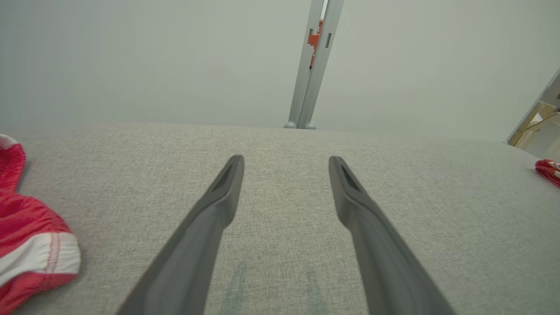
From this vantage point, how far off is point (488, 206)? 24.5 cm
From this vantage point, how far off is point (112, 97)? 53.7 cm
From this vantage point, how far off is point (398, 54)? 61.1 cm
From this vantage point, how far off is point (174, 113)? 58.9 cm
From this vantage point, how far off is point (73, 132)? 25.5 cm
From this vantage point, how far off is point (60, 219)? 12.6 cm
